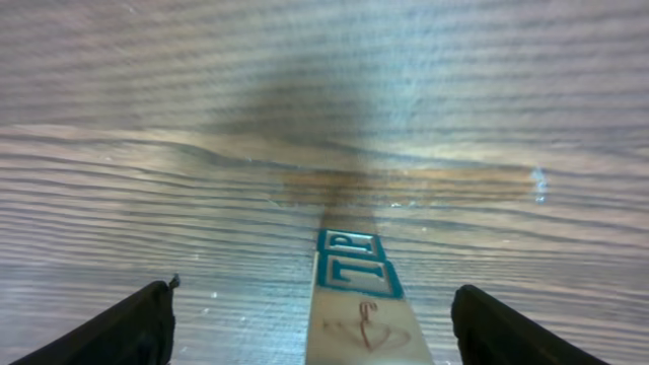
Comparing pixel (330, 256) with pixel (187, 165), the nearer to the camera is pixel (330, 256).
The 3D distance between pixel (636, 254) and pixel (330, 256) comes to 6.1 inches.
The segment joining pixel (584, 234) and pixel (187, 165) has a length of 7.7 inches.
